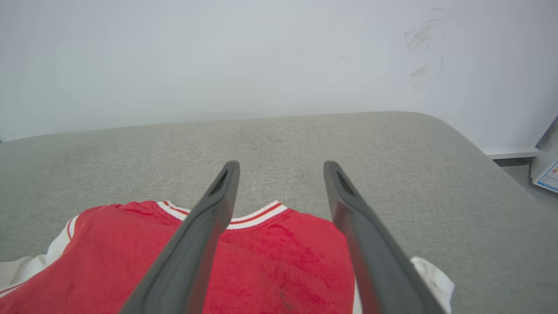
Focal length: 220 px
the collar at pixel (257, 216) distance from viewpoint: 23.7 cm.
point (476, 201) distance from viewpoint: 24.6 cm.
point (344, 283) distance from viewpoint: 17.5 cm.
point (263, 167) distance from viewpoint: 30.5 cm.
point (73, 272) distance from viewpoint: 17.1 cm.
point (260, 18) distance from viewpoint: 48.8 cm.
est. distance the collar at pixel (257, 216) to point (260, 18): 45.8 cm.
